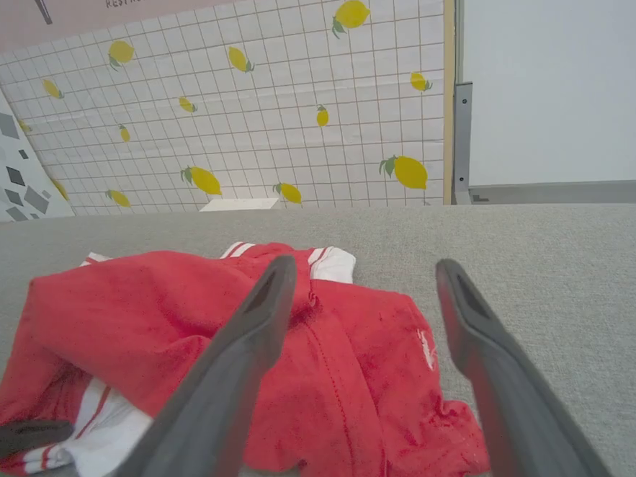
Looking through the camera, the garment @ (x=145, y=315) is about 234 millimeters away.
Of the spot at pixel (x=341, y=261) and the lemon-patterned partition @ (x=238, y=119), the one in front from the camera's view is the spot at pixel (x=341, y=261).
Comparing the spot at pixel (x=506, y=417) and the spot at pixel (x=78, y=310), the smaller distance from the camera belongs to the spot at pixel (x=506, y=417).
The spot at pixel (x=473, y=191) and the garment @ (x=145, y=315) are 1024 millimeters apart.
